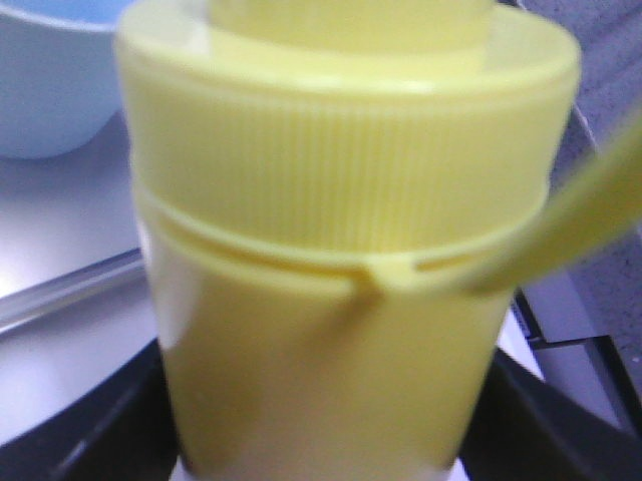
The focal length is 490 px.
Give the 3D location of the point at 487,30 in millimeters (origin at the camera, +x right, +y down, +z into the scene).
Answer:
(24, -28, 71)

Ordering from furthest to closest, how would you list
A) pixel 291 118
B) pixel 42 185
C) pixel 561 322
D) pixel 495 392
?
pixel 561 322 > pixel 42 185 > pixel 495 392 > pixel 291 118

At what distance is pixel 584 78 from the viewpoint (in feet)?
0.962

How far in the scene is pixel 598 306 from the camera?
297mm

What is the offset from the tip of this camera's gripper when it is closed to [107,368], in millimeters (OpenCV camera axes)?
(-81, 20, 69)

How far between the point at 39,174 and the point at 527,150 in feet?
0.497

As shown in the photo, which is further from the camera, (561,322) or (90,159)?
(561,322)

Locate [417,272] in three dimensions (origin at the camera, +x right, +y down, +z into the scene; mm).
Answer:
(12, 5, 57)

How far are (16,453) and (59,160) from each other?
124 mm

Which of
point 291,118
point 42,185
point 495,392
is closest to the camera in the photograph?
point 291,118

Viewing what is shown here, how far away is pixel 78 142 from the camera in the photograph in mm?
159

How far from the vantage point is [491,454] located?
0.219ft

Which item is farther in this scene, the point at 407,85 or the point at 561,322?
the point at 561,322

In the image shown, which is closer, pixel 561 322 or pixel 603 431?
pixel 603 431

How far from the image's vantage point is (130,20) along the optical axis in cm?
6.3

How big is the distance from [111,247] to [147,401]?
0.098 metres

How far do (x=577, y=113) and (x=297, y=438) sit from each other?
27.1 cm

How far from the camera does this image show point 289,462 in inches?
2.85

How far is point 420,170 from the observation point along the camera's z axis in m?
0.050

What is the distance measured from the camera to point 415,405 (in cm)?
6.9

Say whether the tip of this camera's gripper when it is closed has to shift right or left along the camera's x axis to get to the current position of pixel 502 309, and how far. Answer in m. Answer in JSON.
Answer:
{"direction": "right", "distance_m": 0.023}

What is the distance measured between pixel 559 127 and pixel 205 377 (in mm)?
66

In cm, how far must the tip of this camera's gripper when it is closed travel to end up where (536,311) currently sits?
27.0

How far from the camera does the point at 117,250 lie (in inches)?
6.54

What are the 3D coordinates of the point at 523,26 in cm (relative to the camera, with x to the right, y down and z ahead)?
(8.3, -8.2, 20.1)

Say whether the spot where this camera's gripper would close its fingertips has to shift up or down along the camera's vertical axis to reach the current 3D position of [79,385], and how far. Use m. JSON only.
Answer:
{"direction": "down", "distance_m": 0.024}
